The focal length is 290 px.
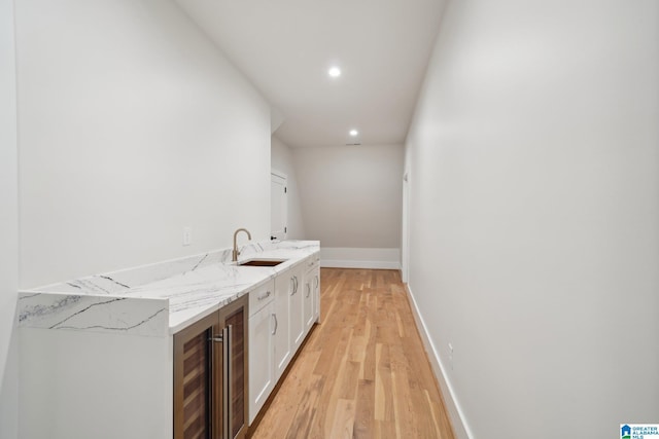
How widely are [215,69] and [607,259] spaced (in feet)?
9.15

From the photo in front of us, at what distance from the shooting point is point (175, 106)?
1993 millimetres

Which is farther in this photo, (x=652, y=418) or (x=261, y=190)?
(x=261, y=190)

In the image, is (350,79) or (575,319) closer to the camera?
(575,319)

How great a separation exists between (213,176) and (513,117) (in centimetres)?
216

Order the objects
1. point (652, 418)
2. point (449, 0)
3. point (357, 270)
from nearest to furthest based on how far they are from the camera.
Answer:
point (652, 418), point (449, 0), point (357, 270)

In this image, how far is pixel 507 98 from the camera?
1062 millimetres

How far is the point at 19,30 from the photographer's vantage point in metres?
1.16

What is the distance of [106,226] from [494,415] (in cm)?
200

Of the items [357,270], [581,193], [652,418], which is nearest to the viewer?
[652,418]

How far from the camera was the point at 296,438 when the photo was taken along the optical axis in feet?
5.34

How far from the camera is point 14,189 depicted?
1142mm

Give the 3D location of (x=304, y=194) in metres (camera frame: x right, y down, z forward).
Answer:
(-0.58, -0.57, 6.70)

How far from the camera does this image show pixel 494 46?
1.18 metres

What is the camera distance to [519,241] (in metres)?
0.97

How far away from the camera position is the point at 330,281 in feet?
18.4

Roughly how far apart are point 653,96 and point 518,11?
688 millimetres

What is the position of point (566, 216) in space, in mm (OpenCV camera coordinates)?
(597, -8, 729)

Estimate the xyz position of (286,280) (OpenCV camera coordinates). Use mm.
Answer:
(-340, 483, 2303)

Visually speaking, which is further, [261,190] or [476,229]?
[261,190]

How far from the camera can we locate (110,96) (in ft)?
5.03

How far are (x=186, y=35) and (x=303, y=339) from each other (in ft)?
8.91

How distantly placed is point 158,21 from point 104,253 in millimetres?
1496
